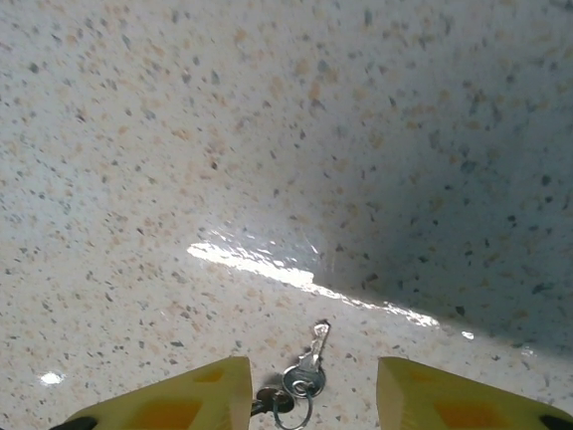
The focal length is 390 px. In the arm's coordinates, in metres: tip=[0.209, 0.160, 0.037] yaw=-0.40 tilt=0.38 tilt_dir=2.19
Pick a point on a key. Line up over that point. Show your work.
Key: at (304, 378)
Where the gripper would land: (344, 318)
Offset right in the image: about -0.014 m
Offset up in the image: about -0.024 m
Image right, in the arm's axes = (cos(yaw), sin(yaw)) = (cos(-0.40), sin(-0.40)) = (0.921, -0.389)
Image up, in the arm's axes = (-sin(yaw), cos(yaw)) = (0.389, 0.921)
Move = offset right * image right + offset up * image up = -0.014 * (0.921, -0.389) + (-0.024) * (0.389, 0.921) = (-0.022, -0.017) m
New position = tip + move = (0.209, 0.160) + (-0.022, -0.017) = (0.187, 0.143) m
Distance to move = sqrt((-0.022)^2 + (-0.017)^2) = 0.028 m
Lined up before the move (within 0.02 m)? 0.028 >= 0.02, so no
